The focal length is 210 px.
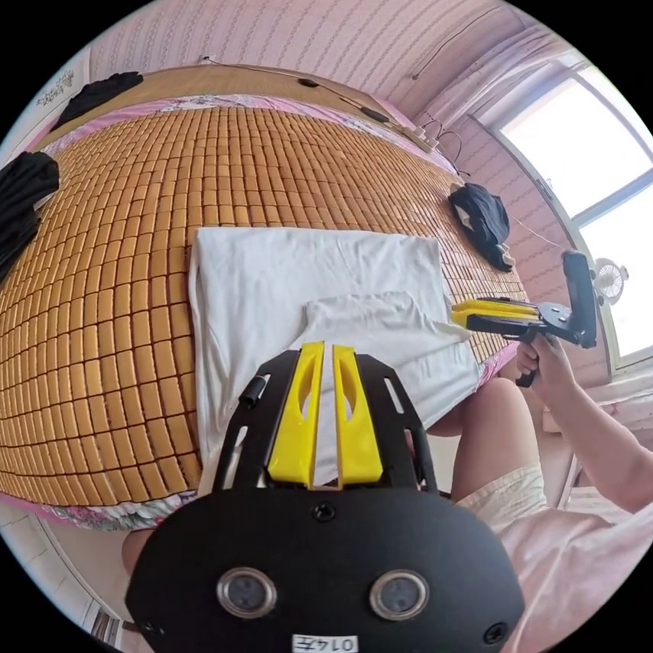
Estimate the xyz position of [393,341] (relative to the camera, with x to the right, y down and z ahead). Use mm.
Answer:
(100, 21, 312)

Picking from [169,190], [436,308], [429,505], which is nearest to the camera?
[429,505]

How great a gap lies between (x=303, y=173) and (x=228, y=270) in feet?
0.918

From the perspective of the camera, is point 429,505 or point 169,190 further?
point 169,190

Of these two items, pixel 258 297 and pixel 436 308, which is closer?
pixel 258 297

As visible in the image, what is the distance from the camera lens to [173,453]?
0.539ft

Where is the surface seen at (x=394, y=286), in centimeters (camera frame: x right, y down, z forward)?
(11.3, -6.9, 34.9)

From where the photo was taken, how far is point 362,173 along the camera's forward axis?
0.461 meters

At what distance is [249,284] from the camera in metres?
0.256

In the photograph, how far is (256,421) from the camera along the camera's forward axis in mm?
72

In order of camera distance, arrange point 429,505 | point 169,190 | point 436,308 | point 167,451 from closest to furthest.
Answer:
point 429,505 < point 167,451 < point 169,190 < point 436,308

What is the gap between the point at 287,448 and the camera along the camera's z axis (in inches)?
2.52

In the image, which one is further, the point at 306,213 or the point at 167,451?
the point at 306,213

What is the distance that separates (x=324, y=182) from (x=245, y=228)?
0.712 feet

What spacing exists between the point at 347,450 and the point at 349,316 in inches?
9.48

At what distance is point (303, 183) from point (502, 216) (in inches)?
32.19

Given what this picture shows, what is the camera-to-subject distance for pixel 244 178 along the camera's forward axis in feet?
1.034

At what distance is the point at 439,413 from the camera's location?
12.51 inches

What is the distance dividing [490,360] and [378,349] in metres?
0.351

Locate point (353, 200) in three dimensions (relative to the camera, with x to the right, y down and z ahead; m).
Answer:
(0.054, -0.258, 0.399)

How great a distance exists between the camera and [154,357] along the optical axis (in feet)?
0.617

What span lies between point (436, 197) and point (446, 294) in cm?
44.1

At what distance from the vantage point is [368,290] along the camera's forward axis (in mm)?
325
